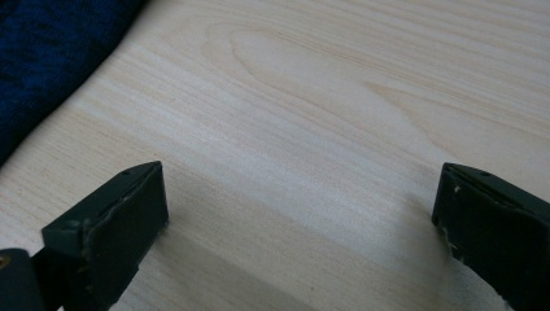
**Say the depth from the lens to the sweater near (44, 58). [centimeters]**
12.6 cm

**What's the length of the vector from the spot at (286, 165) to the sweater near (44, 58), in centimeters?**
11.8 cm

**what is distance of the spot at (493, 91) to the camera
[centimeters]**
12.7 cm

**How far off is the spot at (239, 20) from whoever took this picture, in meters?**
0.151 m

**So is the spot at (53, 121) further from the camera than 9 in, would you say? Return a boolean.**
false

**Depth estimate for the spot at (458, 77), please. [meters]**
0.131 m

